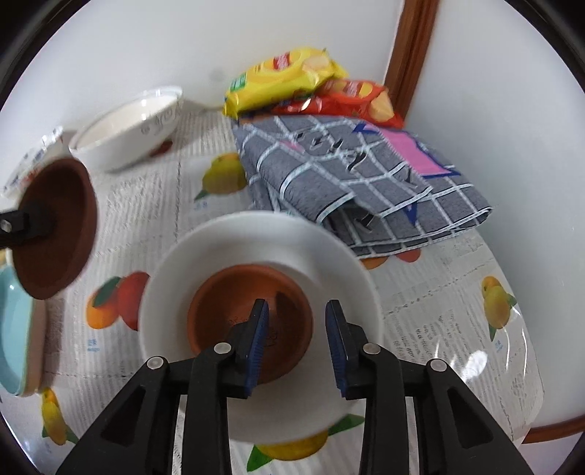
Which object lies further away from the lens, the spot at pixel (400, 134) or the spot at pixel (439, 329)?
Answer:
the spot at pixel (400, 134)
Distance, the spot at pixel (400, 134) to the spot at pixel (161, 197)?
Answer:
30.6 cm
Would you say the spot at pixel (161, 197) sits under 39 cm away from the camera?
Answer:
yes
The spot at pixel (182, 344) closer than 20 cm to the lens?
Answer:
yes
